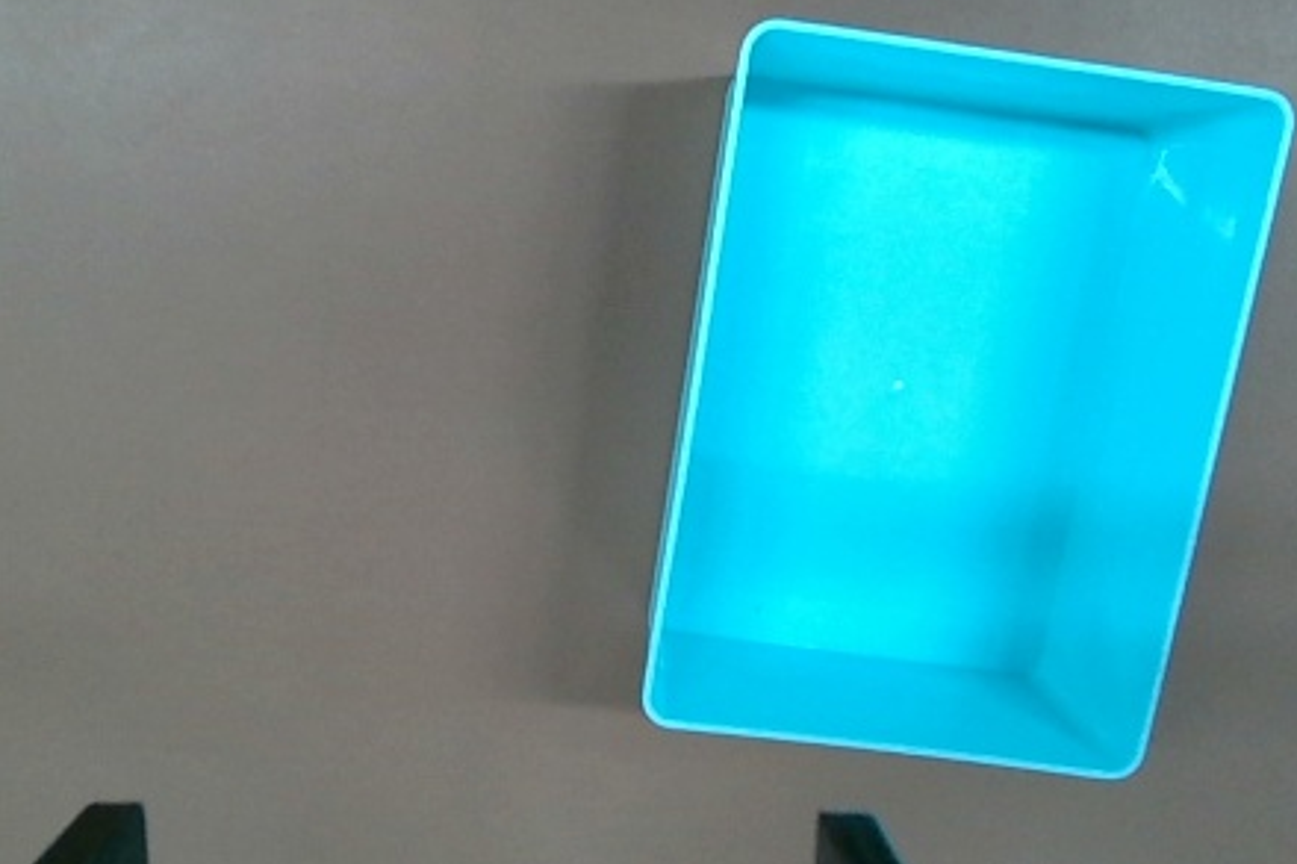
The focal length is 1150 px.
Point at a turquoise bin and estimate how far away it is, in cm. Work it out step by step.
Position in the image: (983, 258)
Edge pixels: (690, 366), (1215, 445)
Span in pixels = sqrt((1215 - 690)^2 + (445 - 366)^2) = 531 px
Actual span: about 25.1 cm
Depth = focal length * actual span / span in pixels = 1150 * 25.1 / 531 = 54.4 cm
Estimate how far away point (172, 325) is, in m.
0.60
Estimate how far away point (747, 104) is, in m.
0.59
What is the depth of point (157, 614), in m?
0.63
